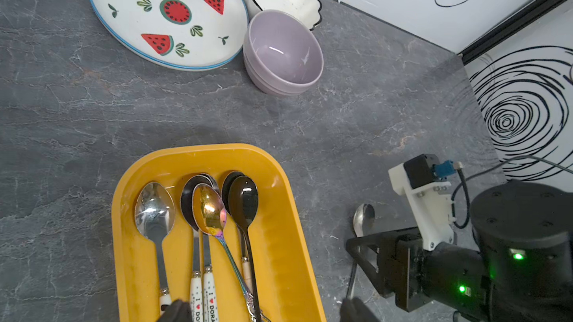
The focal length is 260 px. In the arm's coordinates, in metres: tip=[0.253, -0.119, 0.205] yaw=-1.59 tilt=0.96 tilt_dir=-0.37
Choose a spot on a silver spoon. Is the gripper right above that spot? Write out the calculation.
Silver spoon: pixel (153, 210)
Where the gripper would land: (177, 293)
Gap right in the picture ≈ -0.033 m
Gap up in the picture ≈ 0.069 m
Picture right, in the arm's axes = (cos(yaw), sin(yaw)) = (cos(-1.59), sin(-1.59)) = (-0.019, -1.000)
Picture up, in the arm's axes = (-sin(yaw), cos(yaw)) = (1.000, -0.019)
Move = gap right · picture right + gap up · picture up = -0.033 · (-0.019, -1.000) + 0.069 · (1.000, -0.019) = (0.070, 0.032) m
Goal = tip + move = (0.253, -0.119) + (0.070, 0.032) = (0.323, -0.087) m
Distance to move = √(0.070² + 0.032²) = 0.077 m
Lined up (within 0.02 m)? 0.077 ≥ 0.02, so no
